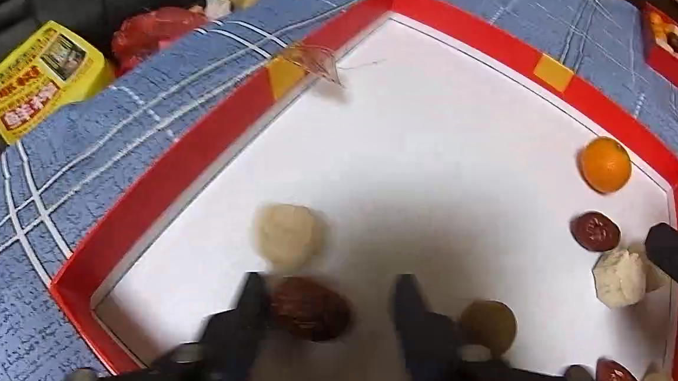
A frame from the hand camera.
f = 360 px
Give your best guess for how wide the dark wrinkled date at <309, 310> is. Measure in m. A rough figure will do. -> approx. 0.02 m
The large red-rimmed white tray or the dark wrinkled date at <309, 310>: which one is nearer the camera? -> the dark wrinkled date
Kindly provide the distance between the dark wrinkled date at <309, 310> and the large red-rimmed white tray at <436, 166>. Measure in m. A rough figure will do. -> approx. 0.09 m
